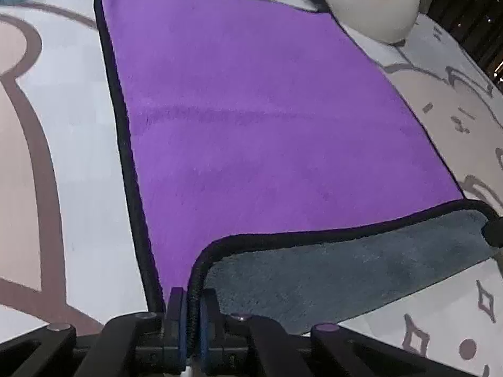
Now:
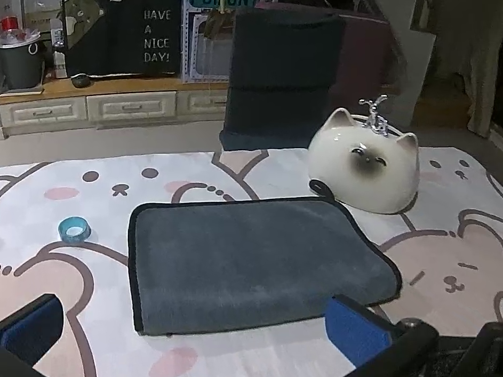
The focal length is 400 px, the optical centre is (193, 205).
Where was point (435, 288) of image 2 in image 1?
[445, 124]
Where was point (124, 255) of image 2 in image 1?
[85, 16]
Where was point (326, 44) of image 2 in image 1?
out of view
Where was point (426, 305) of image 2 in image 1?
[443, 135]
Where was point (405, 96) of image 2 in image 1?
out of view
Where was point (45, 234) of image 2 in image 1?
out of view
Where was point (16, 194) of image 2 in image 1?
out of view
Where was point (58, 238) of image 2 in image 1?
out of view
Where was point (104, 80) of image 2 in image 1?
out of view
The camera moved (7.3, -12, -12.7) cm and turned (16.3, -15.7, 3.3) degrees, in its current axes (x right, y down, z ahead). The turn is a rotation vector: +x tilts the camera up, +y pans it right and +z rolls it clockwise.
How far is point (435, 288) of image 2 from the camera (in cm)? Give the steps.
Same point in image 1: (445, 124)
Lens distortion: too large to triangulate
Estimated depth ≈ 43.2 cm
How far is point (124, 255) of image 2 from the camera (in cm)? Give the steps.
Same point in image 1: (85, 16)
Lens distortion: too large to triangulate
Estimated depth ≈ 46.2 cm
